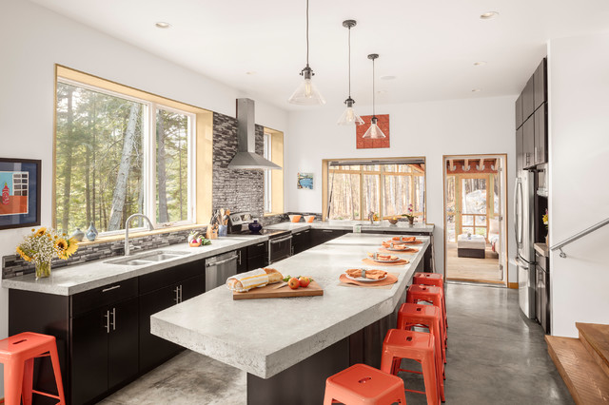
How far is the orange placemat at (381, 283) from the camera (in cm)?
232.6
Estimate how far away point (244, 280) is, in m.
2.174
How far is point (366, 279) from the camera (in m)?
2.369
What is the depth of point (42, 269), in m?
2.721
